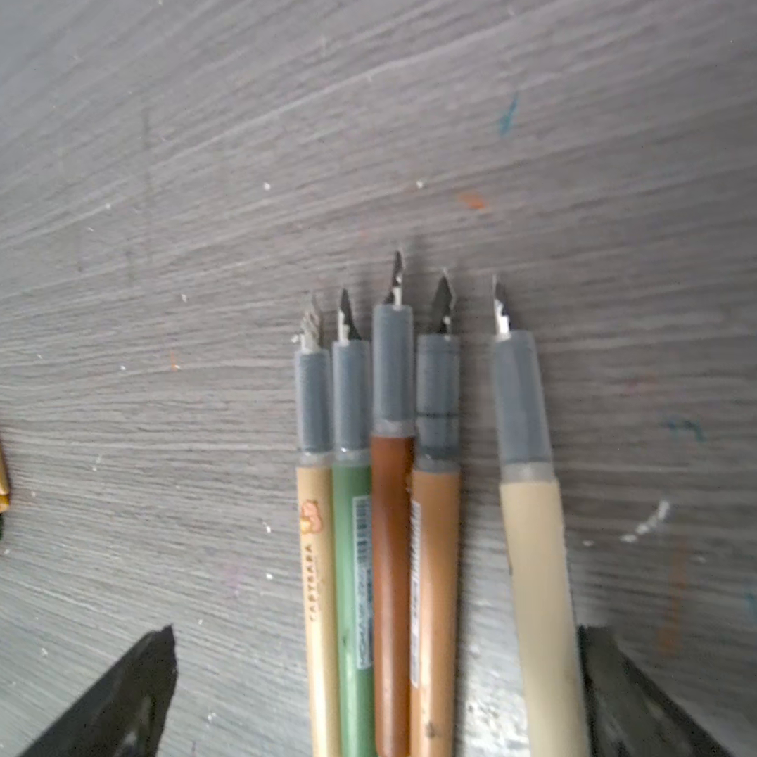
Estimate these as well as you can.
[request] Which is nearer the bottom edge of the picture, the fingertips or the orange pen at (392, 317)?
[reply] the fingertips
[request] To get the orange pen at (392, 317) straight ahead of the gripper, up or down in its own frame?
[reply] up
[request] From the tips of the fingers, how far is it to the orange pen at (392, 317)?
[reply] ~0.069 metres
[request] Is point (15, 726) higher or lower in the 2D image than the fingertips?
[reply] lower
